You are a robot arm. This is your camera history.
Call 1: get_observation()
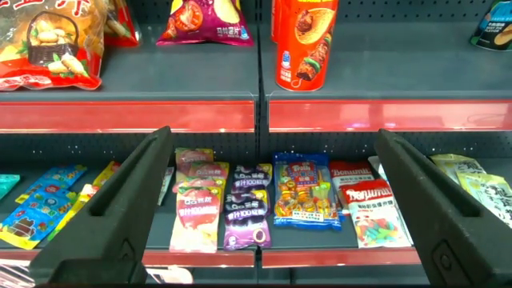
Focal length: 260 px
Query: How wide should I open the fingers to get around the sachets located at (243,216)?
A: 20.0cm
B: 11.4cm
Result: B
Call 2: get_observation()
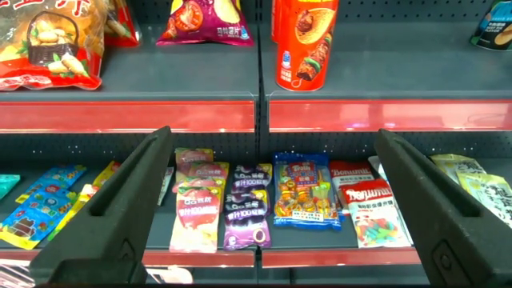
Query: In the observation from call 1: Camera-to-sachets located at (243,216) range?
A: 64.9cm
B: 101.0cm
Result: A
